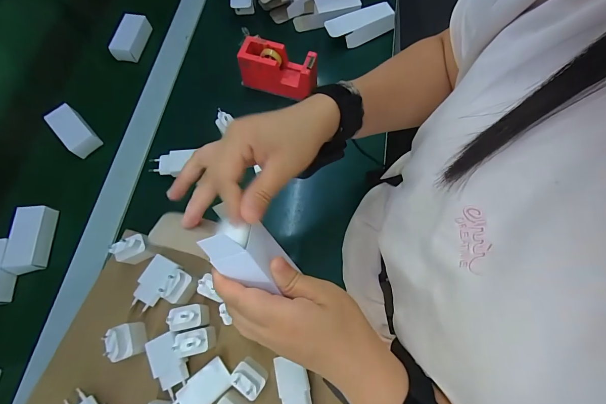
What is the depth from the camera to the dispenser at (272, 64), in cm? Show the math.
Edges: (237, 58), (317, 79)
Actual span across the line of sight ≈ 14.6 cm
Span in the image = √((317 - 237)² + (79 - 58)²) = 83 px
Focal length ≈ 320 px
Distance = focal length × actual span / span in the image = 320 × 14.6 / 83 = 56.3 cm
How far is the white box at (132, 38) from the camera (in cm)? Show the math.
Edges: (141, 15), (119, 61)
Actual span across the line of sight ≈ 10.1 cm
Span in the image = √((141 - 119)² + (61 - 15)²) = 51 px
Distance = focal length × actual span / span in the image = 320 × 10.1 / 51 = 63.4 cm
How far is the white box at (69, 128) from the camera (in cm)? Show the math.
Edges: (54, 109), (91, 153)
Actual span across the line of sight ≈ 9.9 cm
Span in the image = √((91 - 54)² + (153 - 109)²) = 57 px
Distance = focal length × actual span / span in the image = 320 × 9.9 / 57 = 55.6 cm
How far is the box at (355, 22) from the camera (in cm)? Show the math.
Edges: (329, 35), (394, 11)
Actual span across the line of sight ≈ 13.7 cm
Span in the image = √((394 - 329)² + (35 - 11)²) = 69 px
Distance = focal length × actual span / span in the image = 320 × 13.7 / 69 = 63.5 cm
